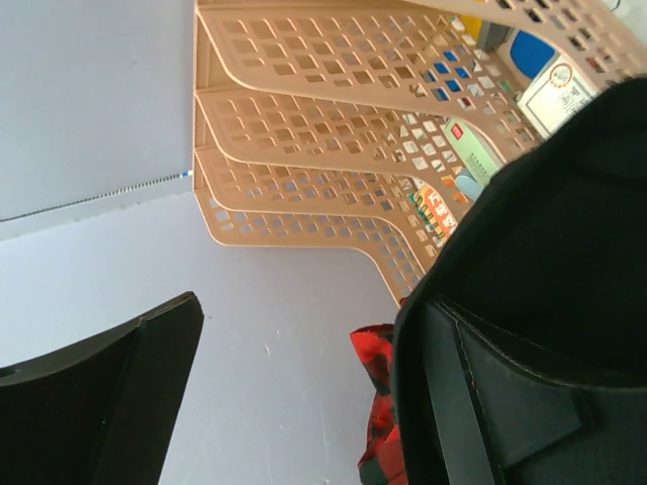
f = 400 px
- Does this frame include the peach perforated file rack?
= Yes.
